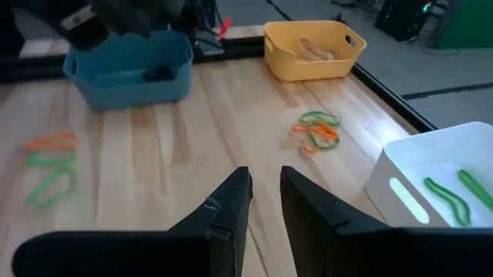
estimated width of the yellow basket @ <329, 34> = 20.4 cm.
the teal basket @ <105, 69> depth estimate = 50.0 cm.
